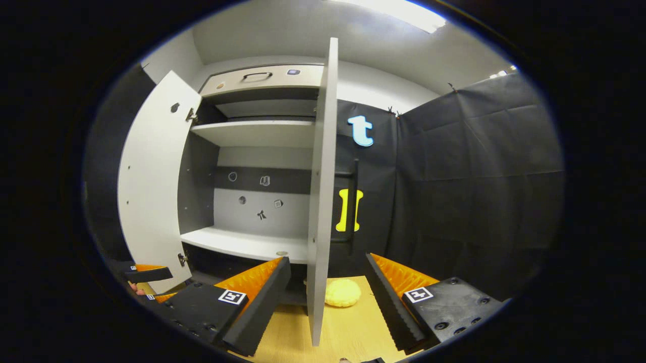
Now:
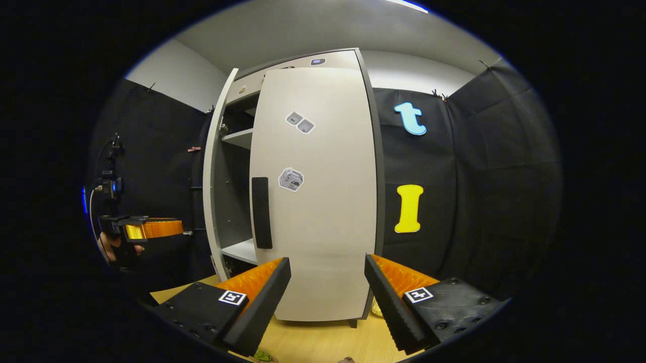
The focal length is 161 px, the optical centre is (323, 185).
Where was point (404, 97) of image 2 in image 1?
[360, 110]
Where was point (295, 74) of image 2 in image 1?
[273, 81]
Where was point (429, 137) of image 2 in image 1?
[374, 149]
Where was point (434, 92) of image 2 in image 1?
[390, 108]
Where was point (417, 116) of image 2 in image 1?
[367, 129]
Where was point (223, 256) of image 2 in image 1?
[182, 243]
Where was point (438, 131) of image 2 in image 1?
[384, 144]
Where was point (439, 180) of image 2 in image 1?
[379, 187]
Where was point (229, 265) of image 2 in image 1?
[186, 253]
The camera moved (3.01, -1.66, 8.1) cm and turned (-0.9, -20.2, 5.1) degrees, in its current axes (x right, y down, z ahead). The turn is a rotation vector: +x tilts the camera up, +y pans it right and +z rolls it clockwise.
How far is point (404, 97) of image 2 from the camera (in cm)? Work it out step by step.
Match in image 1: (360, 110)
Lens distortion: too large to triangulate
Depth by eye: about 86.2 cm
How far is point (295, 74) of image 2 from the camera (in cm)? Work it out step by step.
Match in image 1: (273, 81)
Lens distortion: too large to triangulate
Depth by eye: about 34.7 cm
